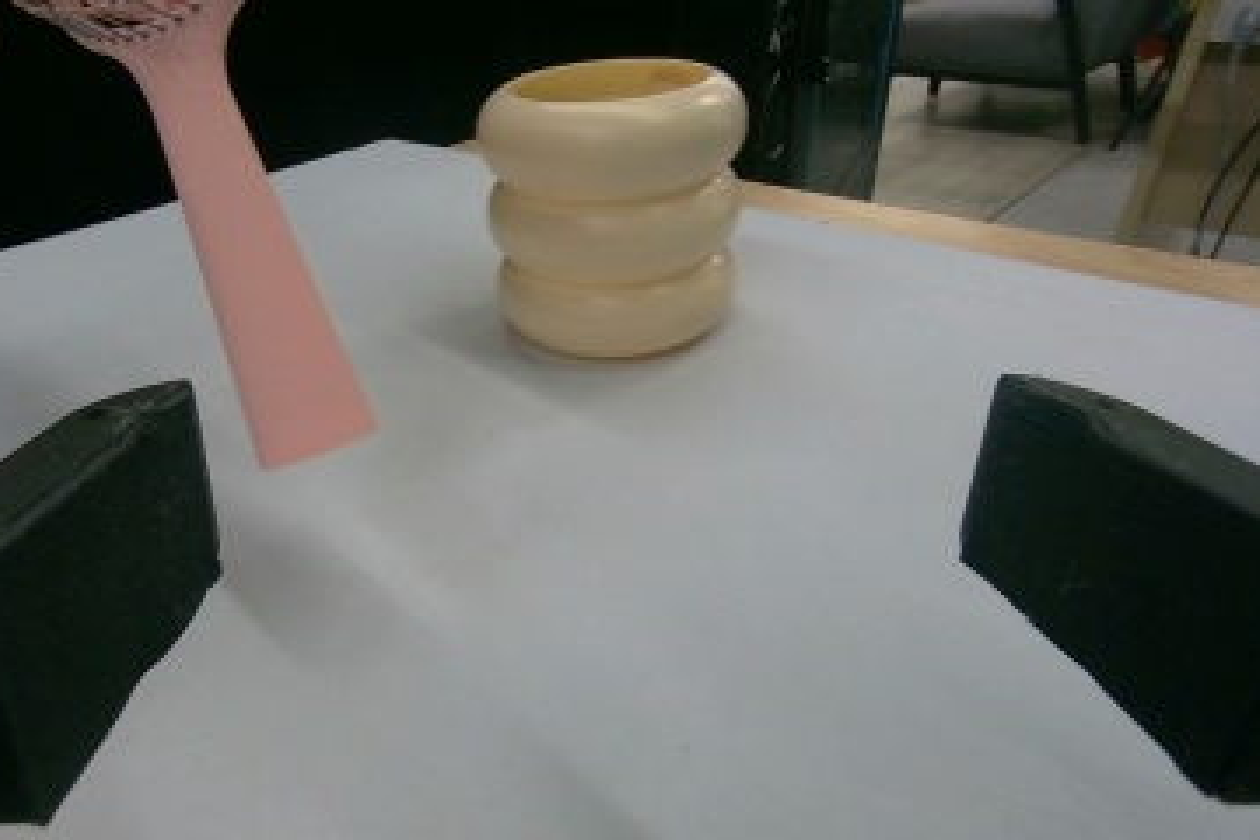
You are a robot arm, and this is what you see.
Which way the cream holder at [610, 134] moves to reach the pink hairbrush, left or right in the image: left.
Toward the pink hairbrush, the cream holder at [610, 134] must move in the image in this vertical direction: down.
